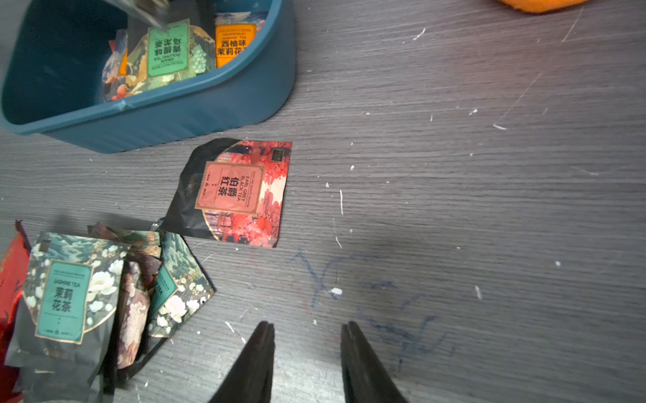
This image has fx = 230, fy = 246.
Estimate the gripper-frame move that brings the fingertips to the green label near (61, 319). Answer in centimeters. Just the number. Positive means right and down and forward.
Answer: -17.3, 4.8, 4.1
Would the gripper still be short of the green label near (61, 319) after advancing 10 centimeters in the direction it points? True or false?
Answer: False
